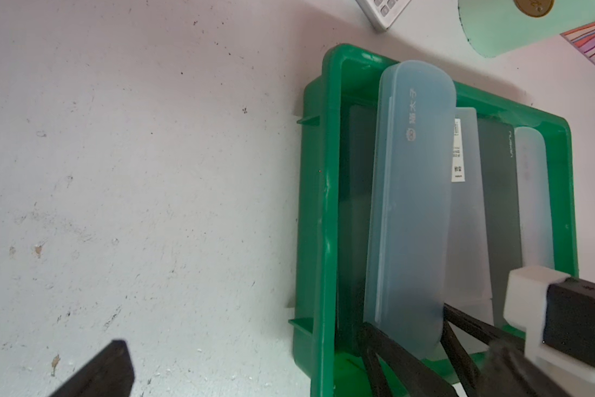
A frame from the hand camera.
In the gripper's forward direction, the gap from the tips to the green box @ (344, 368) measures 0.115 m.
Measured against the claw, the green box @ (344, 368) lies right.
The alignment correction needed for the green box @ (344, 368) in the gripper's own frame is 0.030 m to the right and 0.170 m down.
